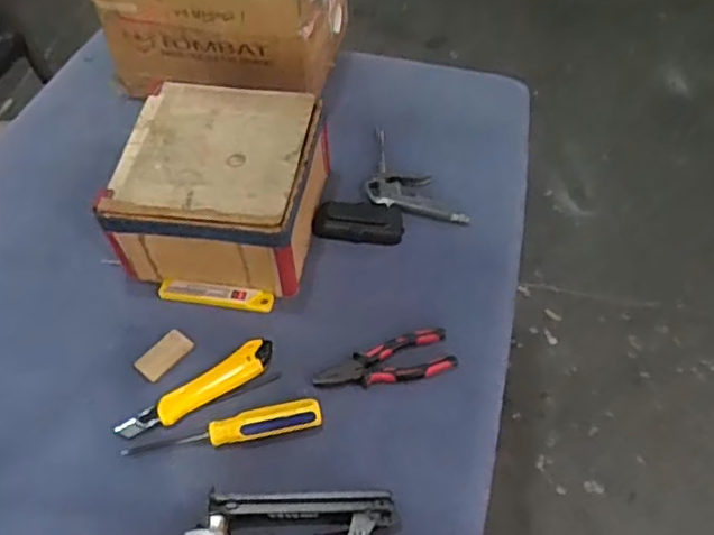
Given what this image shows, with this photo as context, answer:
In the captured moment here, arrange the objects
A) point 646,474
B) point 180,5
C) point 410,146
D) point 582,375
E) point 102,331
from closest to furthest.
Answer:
point 102,331 → point 180,5 → point 410,146 → point 646,474 → point 582,375

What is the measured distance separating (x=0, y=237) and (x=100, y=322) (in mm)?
220

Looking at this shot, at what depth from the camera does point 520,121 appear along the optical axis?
103.1 cm

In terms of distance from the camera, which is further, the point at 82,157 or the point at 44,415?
the point at 82,157

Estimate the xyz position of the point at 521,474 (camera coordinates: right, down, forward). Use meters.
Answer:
(0.324, 0.409, 1.371)

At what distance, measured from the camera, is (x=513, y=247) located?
2.932 feet

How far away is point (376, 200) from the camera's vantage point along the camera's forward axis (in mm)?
921

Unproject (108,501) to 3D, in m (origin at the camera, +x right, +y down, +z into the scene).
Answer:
(-0.245, 0.232, 0.688)

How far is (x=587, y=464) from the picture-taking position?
4.798 ft

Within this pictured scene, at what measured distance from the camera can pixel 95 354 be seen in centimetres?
80.5

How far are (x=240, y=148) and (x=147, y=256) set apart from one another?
0.551 ft

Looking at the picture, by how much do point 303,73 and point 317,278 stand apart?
32.3 cm

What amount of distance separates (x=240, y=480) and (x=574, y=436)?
3.345 ft

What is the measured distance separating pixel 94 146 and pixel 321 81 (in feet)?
1.156

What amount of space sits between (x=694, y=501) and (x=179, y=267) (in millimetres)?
1125

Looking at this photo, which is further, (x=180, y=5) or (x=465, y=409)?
(x=180, y=5)

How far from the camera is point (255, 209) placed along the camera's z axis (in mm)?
752

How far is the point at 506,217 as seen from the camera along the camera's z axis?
0.924m

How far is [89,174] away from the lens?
1001 millimetres

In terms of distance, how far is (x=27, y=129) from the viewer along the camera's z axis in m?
1.083

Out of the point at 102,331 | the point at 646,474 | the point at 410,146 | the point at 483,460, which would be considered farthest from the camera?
the point at 646,474

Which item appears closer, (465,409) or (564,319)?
(465,409)

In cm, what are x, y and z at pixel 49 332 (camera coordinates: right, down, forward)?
(-36.5, 7.7, 82.9)
